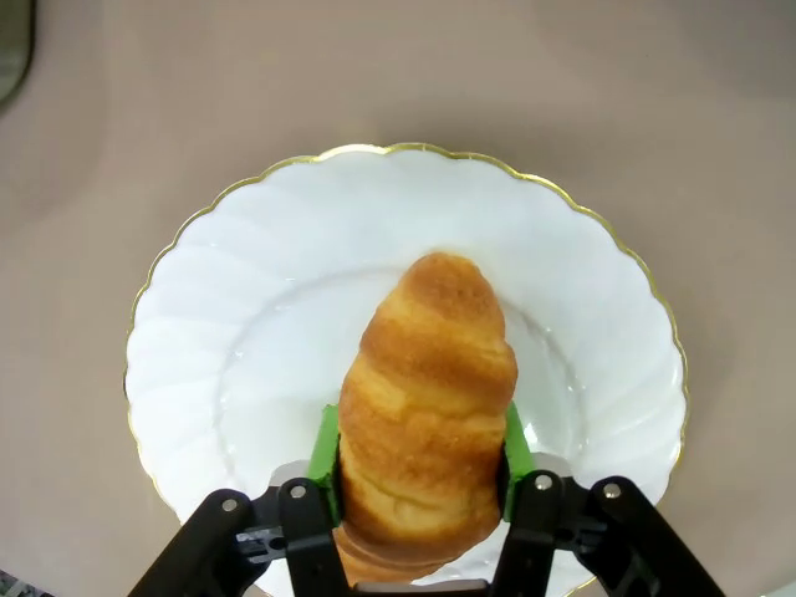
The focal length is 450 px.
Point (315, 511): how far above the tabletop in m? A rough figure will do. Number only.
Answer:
0.07
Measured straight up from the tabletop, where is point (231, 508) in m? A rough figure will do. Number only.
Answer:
0.07
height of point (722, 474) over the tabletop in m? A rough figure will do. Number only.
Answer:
0.00
